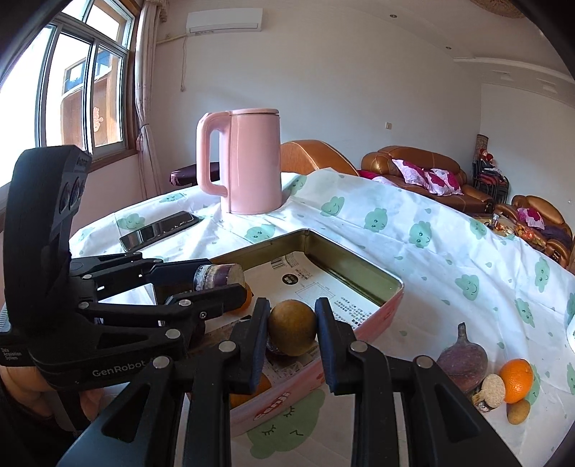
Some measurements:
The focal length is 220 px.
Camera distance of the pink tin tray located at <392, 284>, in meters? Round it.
0.20
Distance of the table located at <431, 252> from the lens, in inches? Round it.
13
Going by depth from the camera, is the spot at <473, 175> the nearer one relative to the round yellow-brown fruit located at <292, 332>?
nope
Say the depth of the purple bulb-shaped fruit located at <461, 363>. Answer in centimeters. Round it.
11
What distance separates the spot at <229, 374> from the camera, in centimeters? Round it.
7
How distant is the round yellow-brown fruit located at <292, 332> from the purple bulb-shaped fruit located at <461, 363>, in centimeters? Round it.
14
